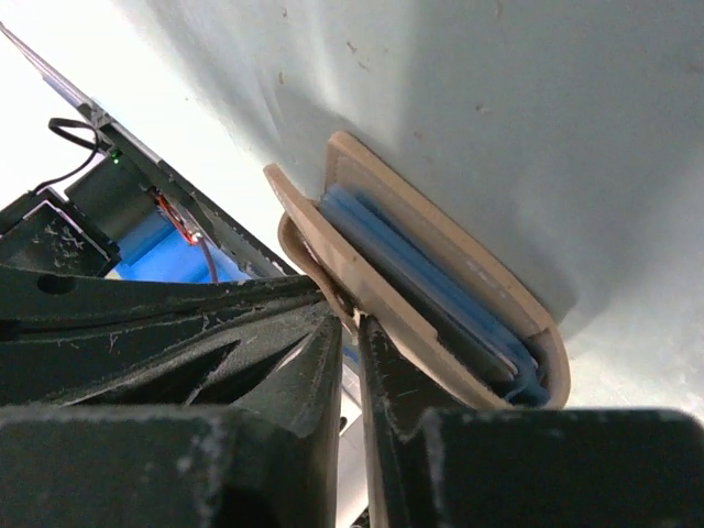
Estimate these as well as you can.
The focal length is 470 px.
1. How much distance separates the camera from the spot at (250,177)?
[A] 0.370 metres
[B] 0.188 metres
[B]
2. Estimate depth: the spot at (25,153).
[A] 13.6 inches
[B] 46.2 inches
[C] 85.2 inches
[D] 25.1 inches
[D]
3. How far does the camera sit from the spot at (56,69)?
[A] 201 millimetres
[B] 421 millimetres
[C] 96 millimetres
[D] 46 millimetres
[B]
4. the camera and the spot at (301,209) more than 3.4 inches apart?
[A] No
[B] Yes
[B]
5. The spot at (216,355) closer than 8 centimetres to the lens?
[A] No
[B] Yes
[A]
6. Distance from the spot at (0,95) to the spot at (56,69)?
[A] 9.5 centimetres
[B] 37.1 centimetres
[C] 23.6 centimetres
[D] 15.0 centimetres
[C]
